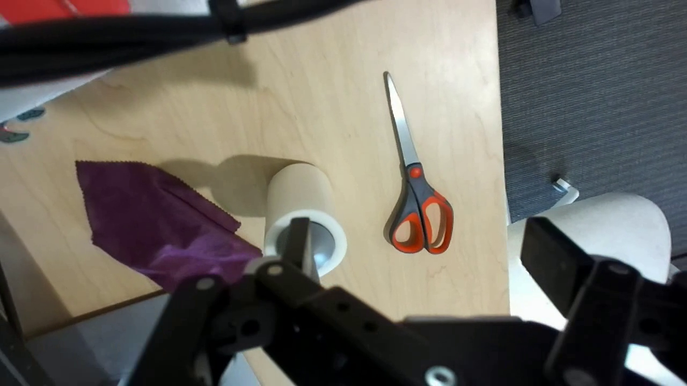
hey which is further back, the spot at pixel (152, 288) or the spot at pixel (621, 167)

The spot at pixel (621, 167).

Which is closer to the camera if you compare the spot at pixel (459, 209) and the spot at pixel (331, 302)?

The spot at pixel (331, 302).

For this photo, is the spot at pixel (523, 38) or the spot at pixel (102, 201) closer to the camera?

The spot at pixel (102, 201).

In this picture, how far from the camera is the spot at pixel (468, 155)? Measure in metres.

0.422 meters.

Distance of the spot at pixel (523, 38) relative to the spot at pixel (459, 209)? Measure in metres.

0.926 meters.

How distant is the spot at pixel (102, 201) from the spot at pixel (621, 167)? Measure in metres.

1.571 meters.

